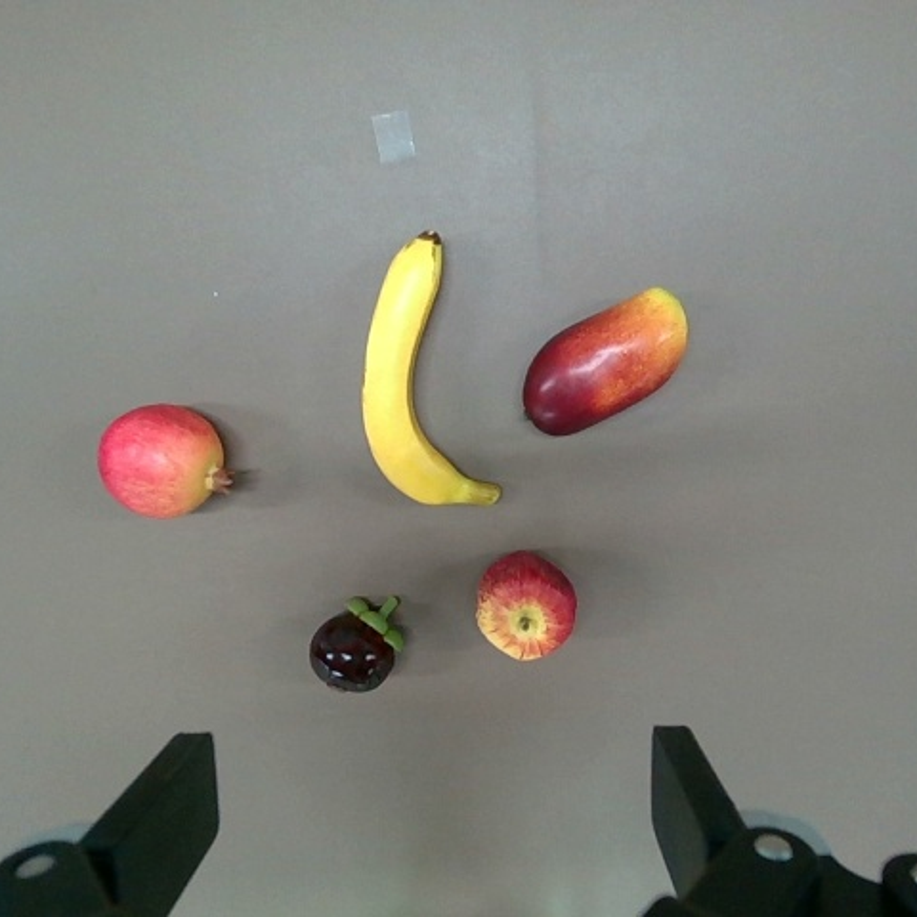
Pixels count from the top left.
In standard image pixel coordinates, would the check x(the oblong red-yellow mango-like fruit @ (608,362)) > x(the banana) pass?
yes
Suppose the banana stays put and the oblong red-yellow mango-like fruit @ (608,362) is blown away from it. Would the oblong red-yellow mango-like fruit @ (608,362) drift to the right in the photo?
yes
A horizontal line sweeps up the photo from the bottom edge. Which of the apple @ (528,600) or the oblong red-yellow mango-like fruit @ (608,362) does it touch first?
the apple
